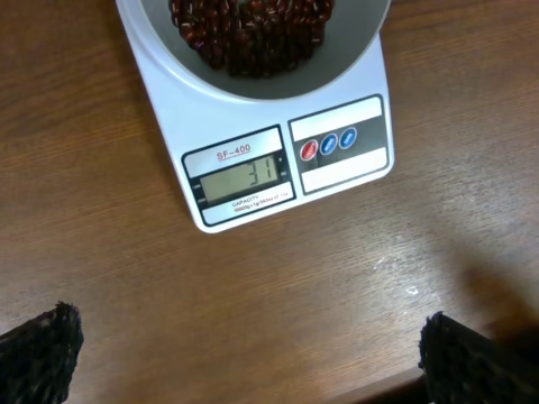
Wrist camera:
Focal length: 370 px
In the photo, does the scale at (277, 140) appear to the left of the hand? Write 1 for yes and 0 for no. 0
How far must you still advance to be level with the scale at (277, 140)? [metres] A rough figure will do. 0.17 m
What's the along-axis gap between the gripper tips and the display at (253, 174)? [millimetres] 161 mm
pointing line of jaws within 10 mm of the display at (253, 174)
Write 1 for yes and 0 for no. 0
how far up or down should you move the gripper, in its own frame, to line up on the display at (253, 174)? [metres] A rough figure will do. 0.02 m down
